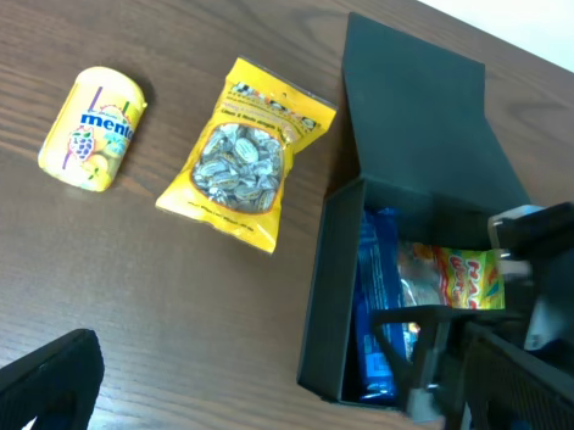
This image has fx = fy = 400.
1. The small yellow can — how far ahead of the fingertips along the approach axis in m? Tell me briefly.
It's 0.225 meters.
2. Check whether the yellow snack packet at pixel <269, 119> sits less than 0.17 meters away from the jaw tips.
nope
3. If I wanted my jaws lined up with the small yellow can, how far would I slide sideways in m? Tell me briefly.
Looks like 0.145 meters left.
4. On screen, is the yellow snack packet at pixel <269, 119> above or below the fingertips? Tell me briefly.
In the photo, the yellow snack packet at pixel <269, 119> is above the fingertips.
